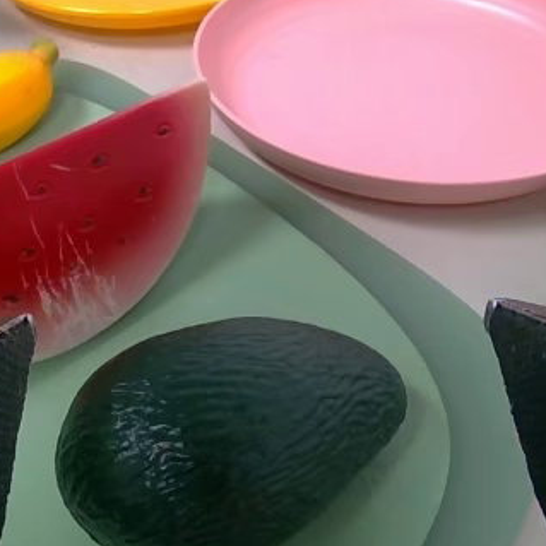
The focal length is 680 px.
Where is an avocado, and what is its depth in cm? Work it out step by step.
Pixel: (225, 433)
Edge pixels: (136, 345), (310, 520)
Size in the image = sqrt((310 - 136)^2 + (520 - 345)^2) = 247 px
Physical size: about 5.4 cm
Depth = focal length * physical size / size in the image = 680 * 5.4 / 247 = 14.9 cm
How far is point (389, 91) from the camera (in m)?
0.28
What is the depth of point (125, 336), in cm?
20.8
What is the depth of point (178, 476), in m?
0.13
